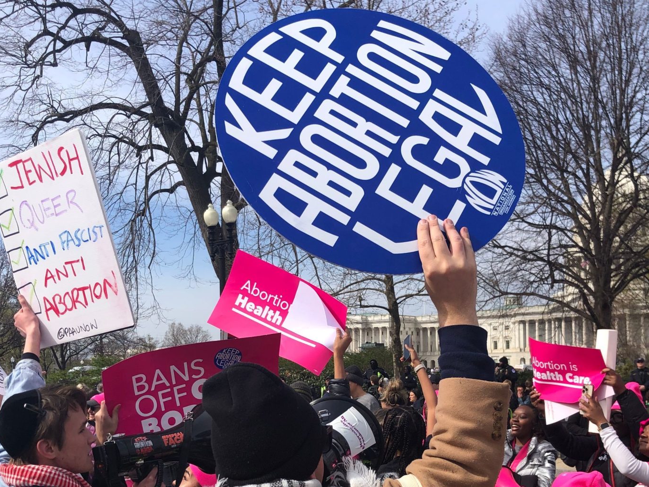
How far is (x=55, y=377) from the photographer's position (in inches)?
807

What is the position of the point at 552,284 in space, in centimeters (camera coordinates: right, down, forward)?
(722, 129, 2193)

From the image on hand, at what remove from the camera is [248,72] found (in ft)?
6.30

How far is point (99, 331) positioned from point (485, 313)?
24.8m

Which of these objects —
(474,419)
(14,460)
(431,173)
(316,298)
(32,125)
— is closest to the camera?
(474,419)

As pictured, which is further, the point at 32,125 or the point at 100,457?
the point at 32,125

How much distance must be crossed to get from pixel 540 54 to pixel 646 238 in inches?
276

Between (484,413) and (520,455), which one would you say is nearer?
(484,413)

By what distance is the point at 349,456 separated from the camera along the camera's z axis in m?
2.11

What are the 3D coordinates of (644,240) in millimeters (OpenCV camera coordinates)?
(10432, -101, 22605)

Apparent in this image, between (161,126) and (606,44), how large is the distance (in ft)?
48.2

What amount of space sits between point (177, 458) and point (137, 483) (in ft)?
0.96

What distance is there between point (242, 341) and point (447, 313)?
1.91 meters

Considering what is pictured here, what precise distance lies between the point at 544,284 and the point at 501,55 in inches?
286

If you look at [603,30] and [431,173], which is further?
[603,30]

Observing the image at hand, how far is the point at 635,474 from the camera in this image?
4246 mm

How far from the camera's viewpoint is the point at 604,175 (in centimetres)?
2229

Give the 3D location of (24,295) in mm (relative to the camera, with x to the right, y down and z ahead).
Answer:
(-1540, 264, 3528)

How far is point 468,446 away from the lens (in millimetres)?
1442

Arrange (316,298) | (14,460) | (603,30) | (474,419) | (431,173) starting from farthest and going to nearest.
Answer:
(603,30)
(316,298)
(14,460)
(431,173)
(474,419)

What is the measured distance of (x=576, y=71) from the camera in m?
21.3

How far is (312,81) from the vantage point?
6.29 ft

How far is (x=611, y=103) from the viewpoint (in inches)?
852
